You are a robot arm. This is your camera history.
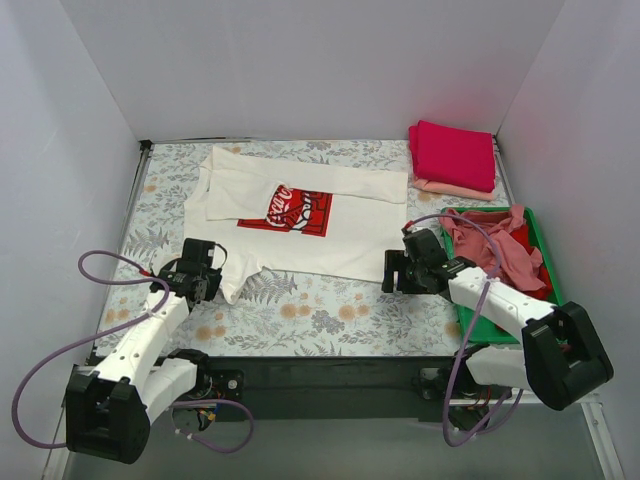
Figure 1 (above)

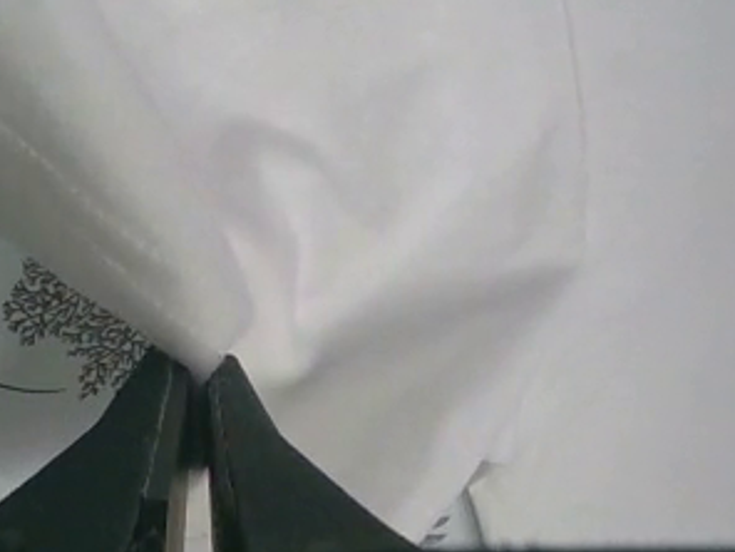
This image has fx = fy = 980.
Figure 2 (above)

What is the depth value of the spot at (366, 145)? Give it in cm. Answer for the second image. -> 21.5
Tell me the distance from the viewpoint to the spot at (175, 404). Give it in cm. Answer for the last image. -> 11.8
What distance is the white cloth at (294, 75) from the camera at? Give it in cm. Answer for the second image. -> 19.9
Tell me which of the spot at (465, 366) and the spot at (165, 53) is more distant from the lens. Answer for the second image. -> spot at (465, 366)
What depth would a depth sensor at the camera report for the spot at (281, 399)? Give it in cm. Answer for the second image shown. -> 21.8
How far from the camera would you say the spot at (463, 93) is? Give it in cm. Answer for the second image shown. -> 22.7
